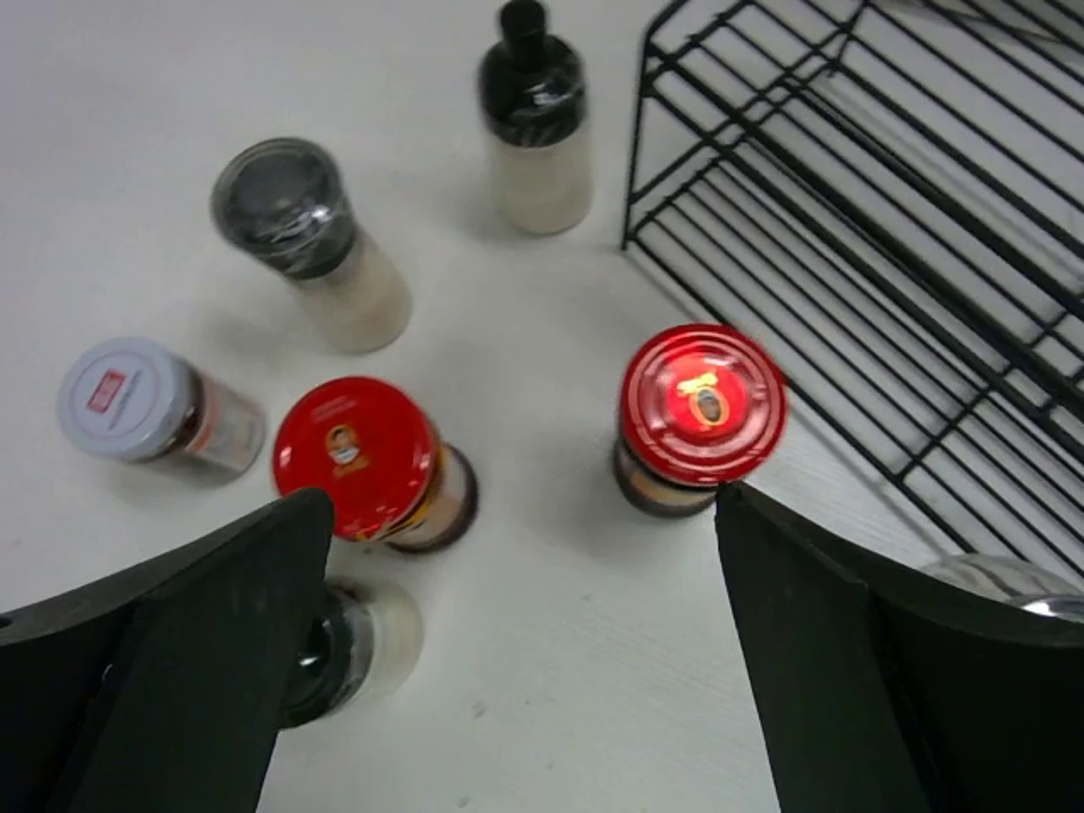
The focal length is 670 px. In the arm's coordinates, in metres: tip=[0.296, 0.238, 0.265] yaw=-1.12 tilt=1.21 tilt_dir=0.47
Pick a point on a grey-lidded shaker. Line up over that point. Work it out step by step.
Grey-lidded shaker: pixel (280, 204)
Where the gripper would land: (568, 588)
Gap right in the image ~ -0.117 m
Gap up in the image ~ 0.155 m
Image right, in the arm's axes = (cos(yaw), sin(yaw)) = (cos(-1.12), sin(-1.12)) = (0.436, -0.900)
Image up, in the arm's axes = (-sin(yaw), cos(yaw)) = (0.900, 0.436)
Move = gap right * image right + gap up * image up = -0.117 * (0.436, -0.900) + 0.155 * (0.900, 0.436) = (0.088, 0.173) m
Goal = tip + move = (0.296, 0.238) + (0.088, 0.173) = (0.384, 0.411) m
Distance to move = sqrt(0.088**2 + 0.173**2) = 0.194 m
Already lined up (within 0.02 m)? 0.194 >= 0.02, so no
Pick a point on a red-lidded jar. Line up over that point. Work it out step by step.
Red-lidded jar: pixel (702, 410)
Where the gripper would land: (568, 588)
Gap right in the image ~ 0.060 m
Gap up in the image ~ 0.054 m
Image right, in the arm's axes = (cos(yaw), sin(yaw)) = (cos(-1.12), sin(-1.12)) = (0.436, -0.900)
Image up, in the arm's axes = (-sin(yaw), cos(yaw)) = (0.900, 0.436)
Move = gap right * image right + gap up * image up = 0.060 * (0.436, -0.900) + 0.054 * (0.900, 0.436) = (0.075, -0.030) m
Goal = tip + move = (0.296, 0.238) + (0.075, -0.030) = (0.371, 0.208) m
Distance to move = sqrt(0.075**2 + (-0.030)**2) = 0.081 m
Already lined up (within 0.02 m)? 0.081 >= 0.02, so no
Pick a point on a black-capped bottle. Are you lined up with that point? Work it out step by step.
Black-capped bottle: pixel (532, 88)
Where the gripper would land: (568, 588)
Gap right in the image ~ -0.007 m
Gap up in the image ~ 0.228 m
Image right, in the arm's axes = (cos(yaw), sin(yaw)) = (cos(-1.12), sin(-1.12)) = (0.436, -0.900)
Image up, in the arm's axes = (-sin(yaw), cos(yaw)) = (0.900, 0.436)
Move = gap right * image right + gap up * image up = -0.007 * (0.436, -0.900) + 0.228 * (0.900, 0.436) = (0.202, 0.106) m
Goal = tip + move = (0.296, 0.238) + (0.202, 0.106) = (0.498, 0.344) m
Distance to move = sqrt(0.202**2 + 0.106**2) = 0.228 m
Lined up (within 0.02 m)? 0.228 >= 0.02, so no
